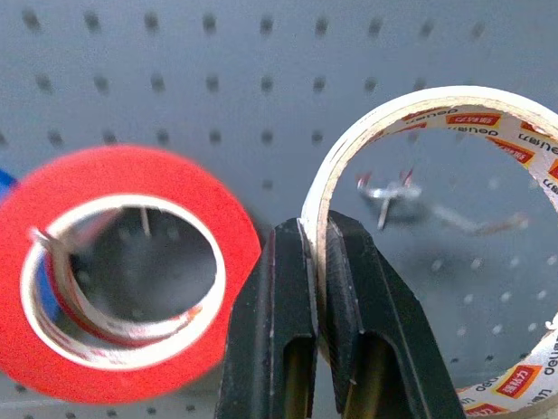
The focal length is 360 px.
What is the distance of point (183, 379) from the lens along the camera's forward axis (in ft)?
0.51

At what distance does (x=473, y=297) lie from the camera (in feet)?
0.71

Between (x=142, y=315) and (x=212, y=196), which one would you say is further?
(x=142, y=315)

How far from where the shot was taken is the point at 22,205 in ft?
0.41

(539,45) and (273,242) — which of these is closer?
(273,242)

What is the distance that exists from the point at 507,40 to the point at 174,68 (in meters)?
0.16

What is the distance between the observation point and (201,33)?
15.2cm

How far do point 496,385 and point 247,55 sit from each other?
15.2cm

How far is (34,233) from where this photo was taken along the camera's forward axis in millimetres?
129

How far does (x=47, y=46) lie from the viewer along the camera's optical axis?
0.481 feet

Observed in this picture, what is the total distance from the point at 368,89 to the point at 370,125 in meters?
0.09

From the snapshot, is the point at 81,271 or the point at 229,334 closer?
the point at 229,334

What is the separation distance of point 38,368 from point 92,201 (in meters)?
0.07

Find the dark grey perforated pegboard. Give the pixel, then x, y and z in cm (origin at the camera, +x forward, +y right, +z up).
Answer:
(220, 72), at (15.8, -2.6, 6.1)

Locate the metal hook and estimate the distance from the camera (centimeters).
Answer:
[390,196], 18.1 centimeters

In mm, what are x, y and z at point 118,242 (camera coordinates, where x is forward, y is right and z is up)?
(164, -74, -15)

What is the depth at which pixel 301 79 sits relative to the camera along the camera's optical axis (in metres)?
0.16

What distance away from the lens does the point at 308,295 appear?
66 mm

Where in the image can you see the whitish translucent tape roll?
[444,252]

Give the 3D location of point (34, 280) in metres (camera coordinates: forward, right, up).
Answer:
(0.135, -0.094, -0.027)
